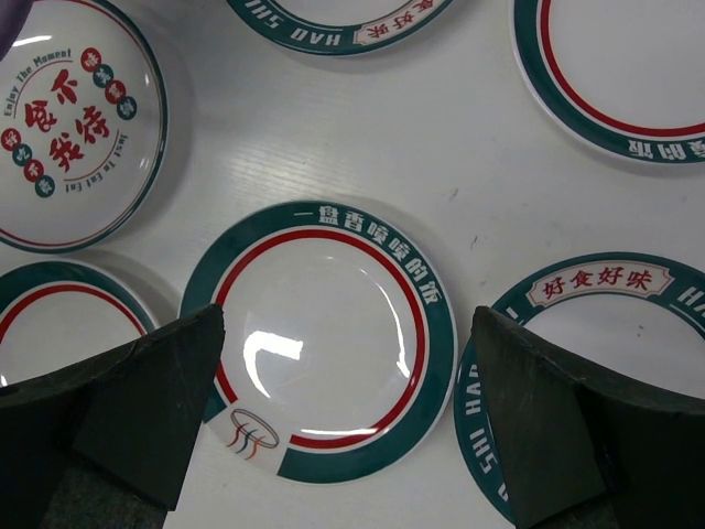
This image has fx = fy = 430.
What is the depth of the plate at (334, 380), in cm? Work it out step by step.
Real size: about 19.5 cm
Opposite edges: (292, 203), (353, 479)
Size in pixels = sqrt((353 - 292)^2 + (479 - 203)^2) = 283 px
Depth = focal length * real size / size in pixels = 430 * 19.5 / 283 = 29.6 cm
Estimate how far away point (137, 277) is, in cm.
33.7
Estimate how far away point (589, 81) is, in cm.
27.7
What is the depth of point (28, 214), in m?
0.35
